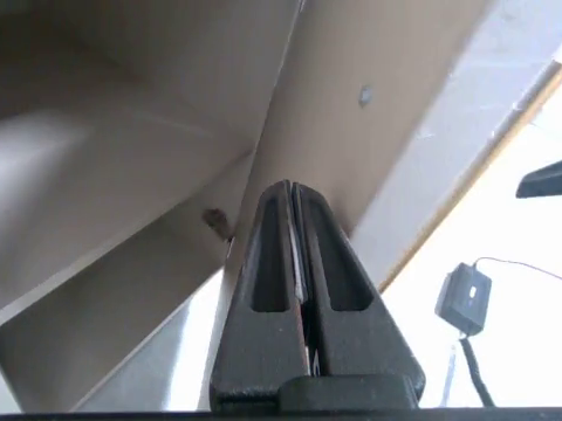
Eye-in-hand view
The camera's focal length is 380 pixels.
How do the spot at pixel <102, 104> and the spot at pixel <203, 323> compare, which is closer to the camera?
The spot at pixel <102, 104>
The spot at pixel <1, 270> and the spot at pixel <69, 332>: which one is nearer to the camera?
The spot at pixel <1, 270>
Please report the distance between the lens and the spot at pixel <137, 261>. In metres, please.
About 0.69 m
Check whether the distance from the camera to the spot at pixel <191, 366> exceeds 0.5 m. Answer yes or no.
Yes
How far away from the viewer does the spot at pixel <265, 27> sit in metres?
About 0.44 m
